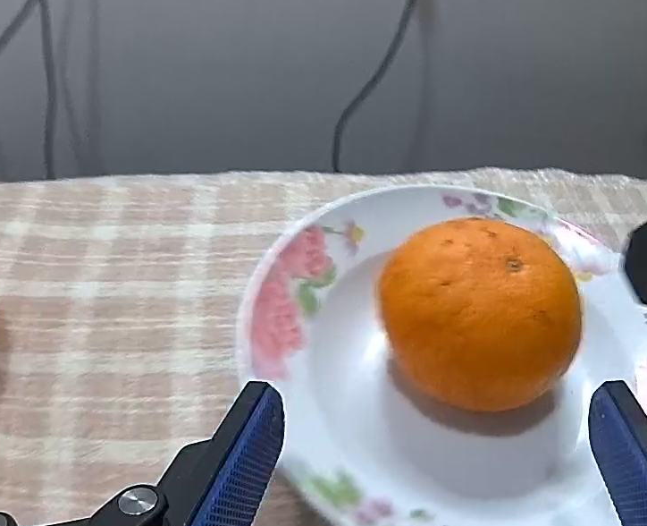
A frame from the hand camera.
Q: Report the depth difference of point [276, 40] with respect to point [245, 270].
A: 6.0 inches
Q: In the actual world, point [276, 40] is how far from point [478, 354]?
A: 12.7 inches
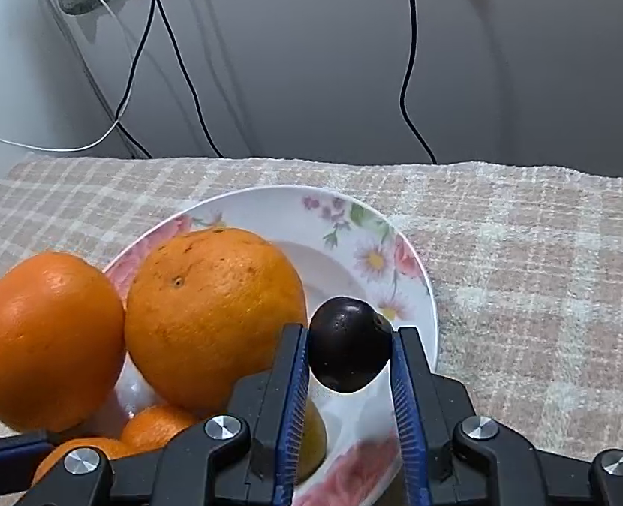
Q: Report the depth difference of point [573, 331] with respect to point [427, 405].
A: 2.9 inches
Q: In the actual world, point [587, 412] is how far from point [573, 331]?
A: 1.4 inches
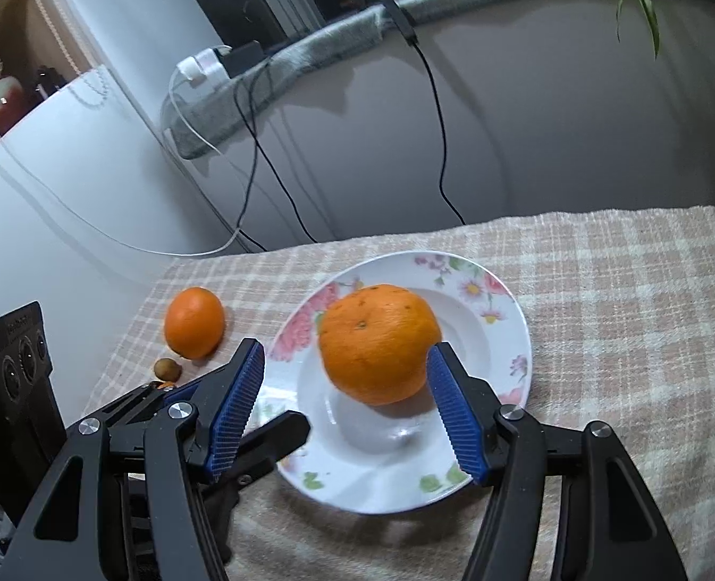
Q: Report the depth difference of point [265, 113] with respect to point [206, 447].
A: 13.3 inches
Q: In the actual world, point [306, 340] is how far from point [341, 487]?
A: 4.6 inches
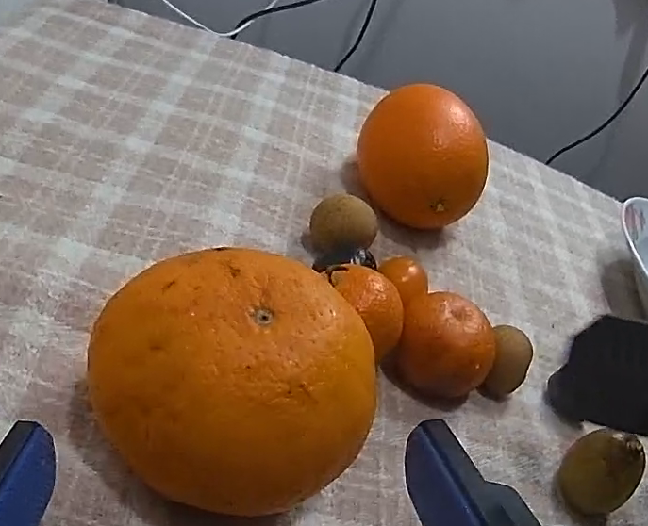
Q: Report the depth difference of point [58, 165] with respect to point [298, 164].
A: -2.7 inches
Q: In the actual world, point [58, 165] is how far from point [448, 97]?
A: 7.2 inches
